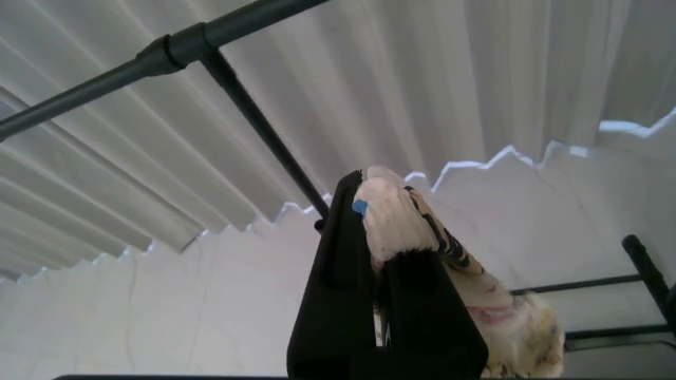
For this image, is the camera closer to the point at column 483, row 223 or not, when compared with the point at column 606, row 250? (Y/N)
N.
Which is farther away in this picture, the point at column 33, row 290 or the point at column 79, row 236?
The point at column 33, row 290.
Relative to the camera, is the point at column 298, row 88 nearer than the point at column 89, row 242? (Y/N)
Y.
depth of the point at column 361, row 146
I need it in m.
1.37 m.
